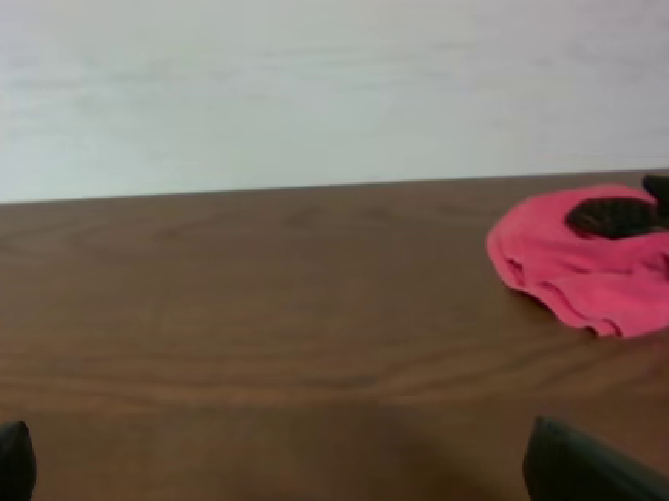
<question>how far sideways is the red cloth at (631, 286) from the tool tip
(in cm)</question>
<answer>It's 27.1 centimetres right.</answer>
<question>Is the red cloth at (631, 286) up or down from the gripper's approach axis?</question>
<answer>Move the gripper down.</answer>
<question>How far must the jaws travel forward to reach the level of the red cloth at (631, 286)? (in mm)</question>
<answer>Still 273 millimetres.</answer>
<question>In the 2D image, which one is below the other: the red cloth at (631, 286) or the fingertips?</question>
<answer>In the 2D image, the fingertips are below the red cloth at (631, 286).</answer>
